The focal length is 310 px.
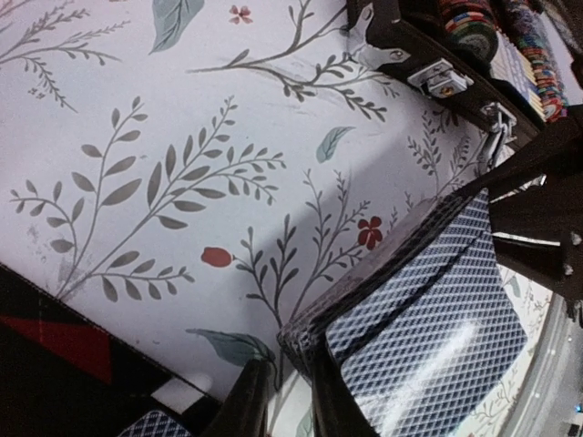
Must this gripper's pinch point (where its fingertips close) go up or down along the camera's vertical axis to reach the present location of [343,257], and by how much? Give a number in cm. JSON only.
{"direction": "up", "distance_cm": 3.6}

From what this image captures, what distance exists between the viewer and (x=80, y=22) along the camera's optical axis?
3.00 inches

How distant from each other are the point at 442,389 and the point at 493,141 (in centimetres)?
13.6

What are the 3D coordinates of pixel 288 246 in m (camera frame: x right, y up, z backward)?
(0.000, -0.011, -0.105)

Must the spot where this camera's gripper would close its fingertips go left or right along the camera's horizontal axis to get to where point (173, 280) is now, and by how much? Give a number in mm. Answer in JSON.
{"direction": "left", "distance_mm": 35}

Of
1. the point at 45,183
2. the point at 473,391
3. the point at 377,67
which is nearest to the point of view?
the point at 45,183

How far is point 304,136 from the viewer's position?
0.11 meters

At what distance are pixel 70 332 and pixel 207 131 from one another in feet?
0.25

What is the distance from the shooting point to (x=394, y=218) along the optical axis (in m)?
0.13

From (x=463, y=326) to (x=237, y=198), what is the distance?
93mm

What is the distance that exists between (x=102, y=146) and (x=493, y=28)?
19.6cm

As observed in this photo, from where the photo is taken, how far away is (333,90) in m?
0.12

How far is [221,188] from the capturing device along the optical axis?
9.6 cm

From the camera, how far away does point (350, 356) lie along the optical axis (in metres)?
0.08

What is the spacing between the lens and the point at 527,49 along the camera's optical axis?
7.89 inches

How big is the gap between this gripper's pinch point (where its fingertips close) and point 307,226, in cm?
5.1

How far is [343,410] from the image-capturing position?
6.3cm

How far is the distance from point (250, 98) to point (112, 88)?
0.155ft

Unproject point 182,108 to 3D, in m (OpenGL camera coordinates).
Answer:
(-0.034, 0.034, -0.092)

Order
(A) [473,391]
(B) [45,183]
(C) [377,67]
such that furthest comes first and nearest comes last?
(C) [377,67] → (A) [473,391] → (B) [45,183]

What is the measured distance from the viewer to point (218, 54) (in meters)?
0.10

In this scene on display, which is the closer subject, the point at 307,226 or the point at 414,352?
the point at 414,352

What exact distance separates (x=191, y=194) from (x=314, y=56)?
77mm

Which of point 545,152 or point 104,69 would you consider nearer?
point 104,69

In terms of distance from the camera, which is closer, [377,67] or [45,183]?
[45,183]

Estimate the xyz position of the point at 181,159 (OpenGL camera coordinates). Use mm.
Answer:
(-33, 17, -91)

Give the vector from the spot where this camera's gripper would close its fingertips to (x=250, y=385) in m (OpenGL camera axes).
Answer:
(-0.011, 0.006, 0.019)
